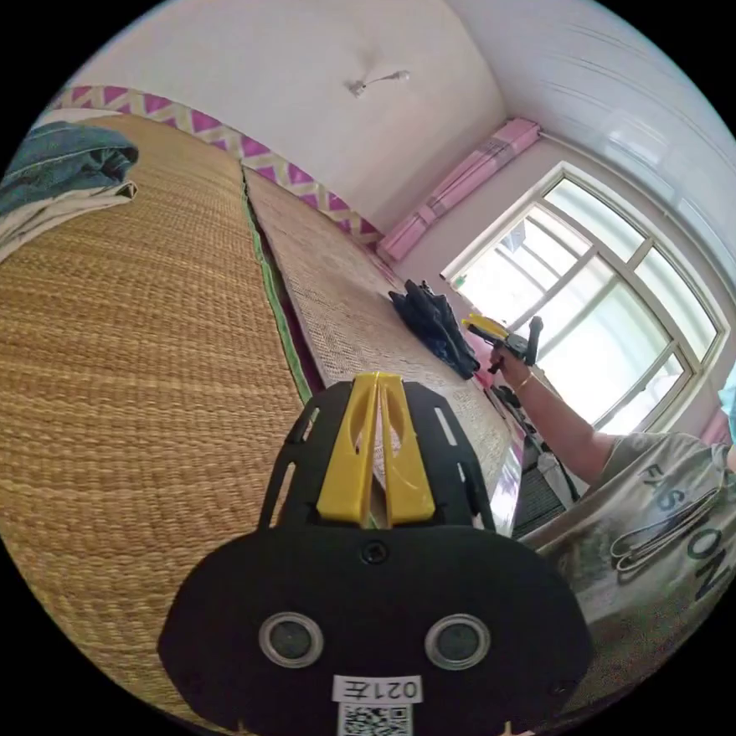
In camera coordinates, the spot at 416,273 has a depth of 4.79 m.
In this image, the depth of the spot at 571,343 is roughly 3.27 m.
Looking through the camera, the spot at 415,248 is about 4.83 m away.
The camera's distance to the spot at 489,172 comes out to 3.68 m.
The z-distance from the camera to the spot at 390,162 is 3.66 m.
